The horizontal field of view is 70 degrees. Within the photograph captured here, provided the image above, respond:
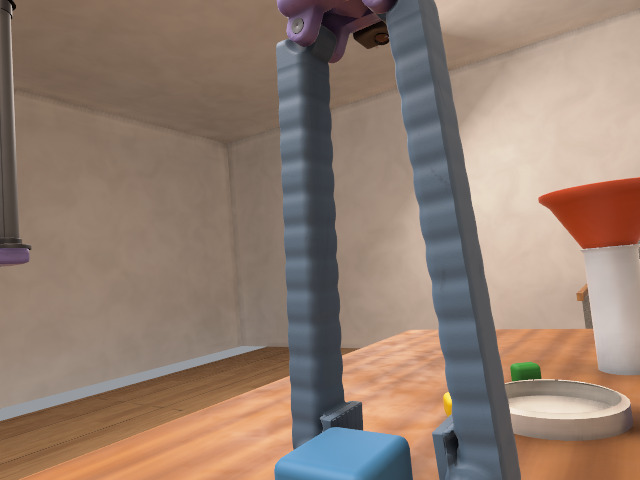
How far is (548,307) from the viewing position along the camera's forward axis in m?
4.339

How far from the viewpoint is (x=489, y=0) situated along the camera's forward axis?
11.936 feet

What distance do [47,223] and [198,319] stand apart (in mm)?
2182

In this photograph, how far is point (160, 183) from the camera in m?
5.718

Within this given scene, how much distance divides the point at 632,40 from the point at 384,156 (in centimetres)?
251.6

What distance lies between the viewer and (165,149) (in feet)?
19.167

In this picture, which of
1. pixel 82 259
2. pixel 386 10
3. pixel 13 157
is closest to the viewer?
pixel 386 10

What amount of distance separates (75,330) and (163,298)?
1.104 meters

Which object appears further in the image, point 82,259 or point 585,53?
point 82,259

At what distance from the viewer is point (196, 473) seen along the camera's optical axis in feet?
1.069

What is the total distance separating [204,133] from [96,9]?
2.945 meters

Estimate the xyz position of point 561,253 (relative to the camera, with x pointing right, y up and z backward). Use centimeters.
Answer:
(227.5, -12.7, -428.3)

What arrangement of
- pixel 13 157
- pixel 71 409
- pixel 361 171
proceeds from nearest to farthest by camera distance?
pixel 13 157 → pixel 71 409 → pixel 361 171

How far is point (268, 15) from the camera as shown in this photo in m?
3.573

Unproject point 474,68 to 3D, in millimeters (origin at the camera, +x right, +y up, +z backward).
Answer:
(1616, 1793, -4754)

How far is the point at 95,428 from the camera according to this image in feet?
10.457

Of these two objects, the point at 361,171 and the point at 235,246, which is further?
the point at 235,246

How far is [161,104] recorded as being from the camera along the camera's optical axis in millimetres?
5122

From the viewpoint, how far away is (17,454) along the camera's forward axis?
9.163 feet

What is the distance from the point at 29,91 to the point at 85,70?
31.33 inches

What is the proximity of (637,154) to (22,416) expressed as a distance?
563.0 cm

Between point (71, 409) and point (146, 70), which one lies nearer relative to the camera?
point (71, 409)

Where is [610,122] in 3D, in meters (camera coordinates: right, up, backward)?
(2.604, 1.053, -4.076)
